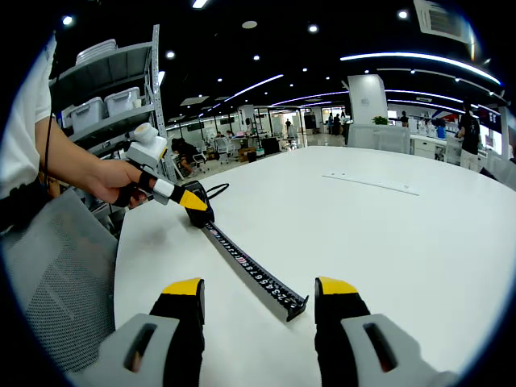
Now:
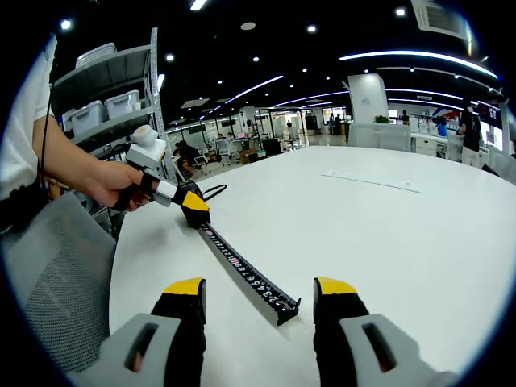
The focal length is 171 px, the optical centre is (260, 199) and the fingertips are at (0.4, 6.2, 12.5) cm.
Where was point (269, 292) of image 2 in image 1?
[277, 290]
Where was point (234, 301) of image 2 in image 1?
[236, 300]
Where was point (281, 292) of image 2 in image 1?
[289, 290]
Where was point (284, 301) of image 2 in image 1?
[292, 299]
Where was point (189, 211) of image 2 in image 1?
[189, 210]
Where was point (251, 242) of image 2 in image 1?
[256, 241]
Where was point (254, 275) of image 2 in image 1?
[262, 274]
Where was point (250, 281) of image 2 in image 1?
[258, 280]
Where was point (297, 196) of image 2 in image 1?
[298, 196]
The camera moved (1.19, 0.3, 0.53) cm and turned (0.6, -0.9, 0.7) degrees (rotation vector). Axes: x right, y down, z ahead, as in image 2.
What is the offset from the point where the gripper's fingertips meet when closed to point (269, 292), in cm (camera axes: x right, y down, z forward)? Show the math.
Same point in image 1: (277, 290)
Lens distortion: too large to triangulate
Depth by eye ≈ 14.3 cm
Right of the camera ≈ 0.9 cm
Down from the camera ≈ 8.7 cm
From the fingertips = (right, down, depth) - fingertips = (0.9, 8.7, 14.3) - (0.4, 6.2, 12.5) = (0.5, 2.5, 1.8) cm
Between the fingers? no
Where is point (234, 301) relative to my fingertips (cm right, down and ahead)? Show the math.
Same point in image 1: (236, 300)
Lens distortion: too large to triangulate
Depth by eye ≈ 15.2 cm
Right of the camera ≈ -2.7 cm
Down from the camera ≈ 10.6 cm
From the fingertips = (right, down, depth) - fingertips = (-2.7, 10.6, 15.2) - (0.4, 6.2, 12.5) = (-3.1, 4.4, 2.7) cm
Between the fingers? no
